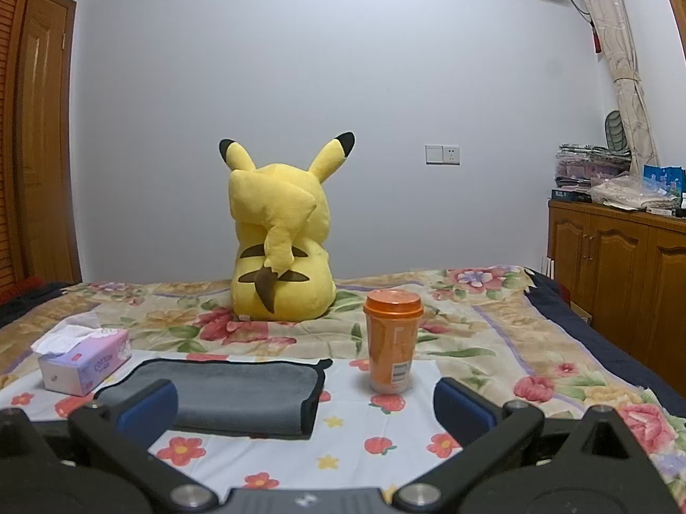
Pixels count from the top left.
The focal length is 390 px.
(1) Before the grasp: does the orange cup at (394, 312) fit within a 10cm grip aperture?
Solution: yes
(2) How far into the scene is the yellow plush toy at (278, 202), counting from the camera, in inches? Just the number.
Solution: 31.3
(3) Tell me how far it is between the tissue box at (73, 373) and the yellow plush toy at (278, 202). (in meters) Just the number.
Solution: 0.516
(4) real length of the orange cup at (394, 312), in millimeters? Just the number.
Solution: 144
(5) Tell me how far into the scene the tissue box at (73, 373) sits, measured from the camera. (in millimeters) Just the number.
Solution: 494
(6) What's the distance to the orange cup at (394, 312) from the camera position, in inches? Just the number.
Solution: 19.3
